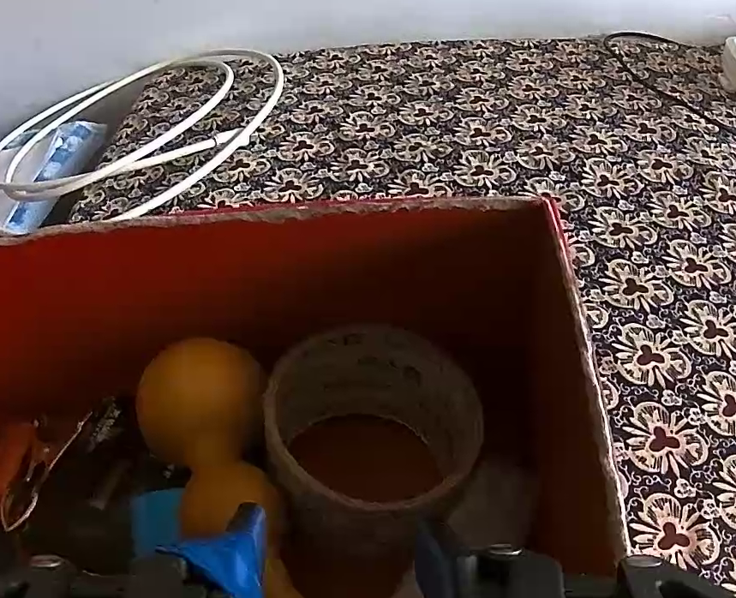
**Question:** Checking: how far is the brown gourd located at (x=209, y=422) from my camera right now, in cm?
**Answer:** The brown gourd located at (x=209, y=422) sits about 23.1 cm away.

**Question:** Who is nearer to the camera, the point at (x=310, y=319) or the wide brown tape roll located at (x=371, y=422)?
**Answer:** It looks like the point at (x=310, y=319) is nearer.

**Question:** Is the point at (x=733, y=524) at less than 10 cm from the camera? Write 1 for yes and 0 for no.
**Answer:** 0

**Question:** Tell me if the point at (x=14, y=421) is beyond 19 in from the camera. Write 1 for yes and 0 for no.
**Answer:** 0

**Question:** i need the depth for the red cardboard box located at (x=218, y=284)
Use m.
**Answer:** About 0.239 m from the camera.

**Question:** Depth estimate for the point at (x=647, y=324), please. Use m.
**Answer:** Roughly 0.324 m.

